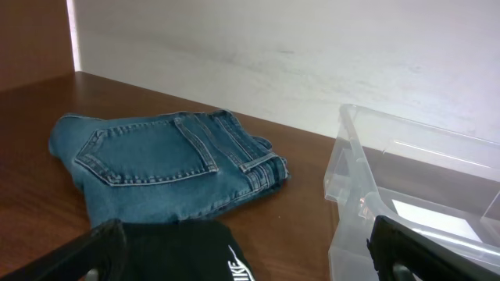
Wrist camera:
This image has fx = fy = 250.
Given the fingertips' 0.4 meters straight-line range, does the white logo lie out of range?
No
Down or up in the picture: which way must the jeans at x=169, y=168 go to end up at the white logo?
Down
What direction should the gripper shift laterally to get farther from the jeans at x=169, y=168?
Right
